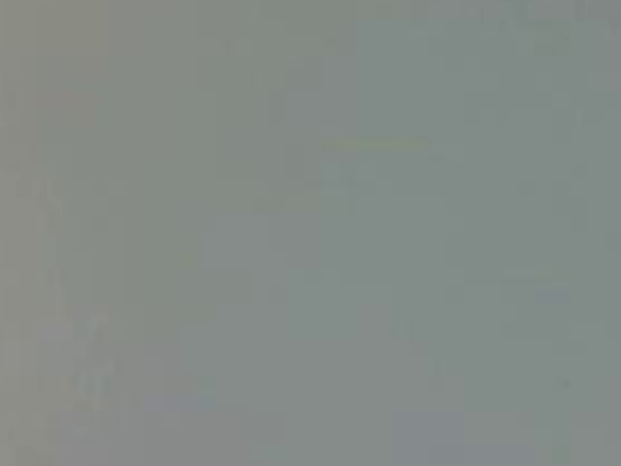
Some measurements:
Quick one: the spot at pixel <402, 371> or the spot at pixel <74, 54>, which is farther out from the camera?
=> the spot at pixel <74, 54>
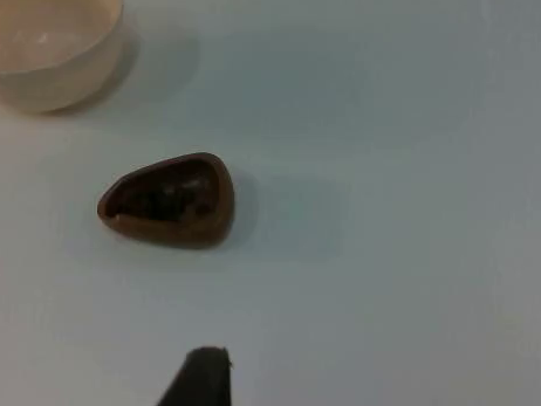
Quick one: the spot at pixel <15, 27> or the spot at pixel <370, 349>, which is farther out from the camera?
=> the spot at pixel <15, 27>
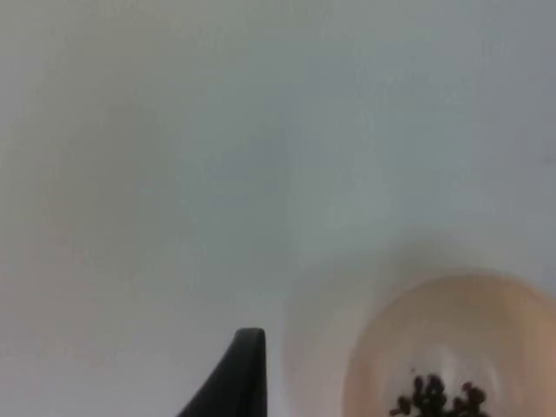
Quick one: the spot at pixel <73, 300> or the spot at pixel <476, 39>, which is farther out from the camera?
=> the spot at pixel <476, 39>
